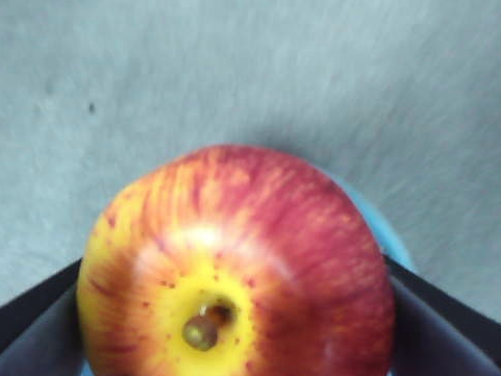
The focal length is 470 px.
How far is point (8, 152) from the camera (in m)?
0.235
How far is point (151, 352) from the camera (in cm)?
8.9
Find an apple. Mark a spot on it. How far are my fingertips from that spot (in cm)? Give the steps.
Where the fingertips would meet: at (239, 263), depth ≈ 13.4 cm
Apple: at (234, 270), depth ≈ 8.6 cm
Forward = object depth - fingertip depth = 8.6 - 13.4 = -4.8 cm
Right of the fingertips ≈ -0.1 cm
Down from the fingertips ≈ -0.8 cm
Straight-line distance = sqrt(forward^2 + right^2 + down^2) = sqrt((-4.8)^2 + (-0.1)^2 + (-0.8)^2) = 4.9 cm
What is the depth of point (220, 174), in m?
0.093
